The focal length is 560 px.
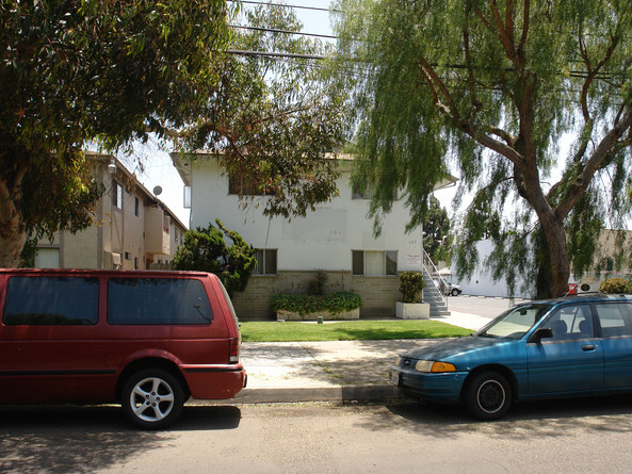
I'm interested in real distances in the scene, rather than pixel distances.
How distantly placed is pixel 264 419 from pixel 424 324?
11.1 m

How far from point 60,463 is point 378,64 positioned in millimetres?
8263

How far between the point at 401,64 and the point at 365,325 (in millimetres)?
9060

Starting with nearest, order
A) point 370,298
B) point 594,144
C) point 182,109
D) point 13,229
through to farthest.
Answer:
1. point 182,109
2. point 13,229
3. point 594,144
4. point 370,298

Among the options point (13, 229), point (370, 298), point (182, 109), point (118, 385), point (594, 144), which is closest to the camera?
point (118, 385)

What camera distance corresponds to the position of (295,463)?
5.22m

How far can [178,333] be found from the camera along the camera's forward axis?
6361 millimetres

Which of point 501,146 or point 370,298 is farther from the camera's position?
point 370,298

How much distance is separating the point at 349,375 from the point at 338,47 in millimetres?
6329

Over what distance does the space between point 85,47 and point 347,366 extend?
6.49 metres

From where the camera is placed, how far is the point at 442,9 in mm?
9774

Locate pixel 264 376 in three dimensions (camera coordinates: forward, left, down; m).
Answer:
(8.96, 0.82, 2.24)

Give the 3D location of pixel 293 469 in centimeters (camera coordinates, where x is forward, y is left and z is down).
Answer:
(506, 20, 210)

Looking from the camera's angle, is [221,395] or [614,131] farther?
[614,131]

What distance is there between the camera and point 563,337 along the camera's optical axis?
7.11 m

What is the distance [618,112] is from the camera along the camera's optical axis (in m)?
10.9

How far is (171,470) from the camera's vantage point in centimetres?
496

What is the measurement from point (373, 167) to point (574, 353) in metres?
6.03

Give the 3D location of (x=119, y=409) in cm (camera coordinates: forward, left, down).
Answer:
(741, 259, 228)

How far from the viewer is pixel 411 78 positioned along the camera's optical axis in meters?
10.3

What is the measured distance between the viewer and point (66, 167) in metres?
9.93

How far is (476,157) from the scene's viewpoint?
1205 centimetres

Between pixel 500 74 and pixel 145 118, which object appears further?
pixel 500 74
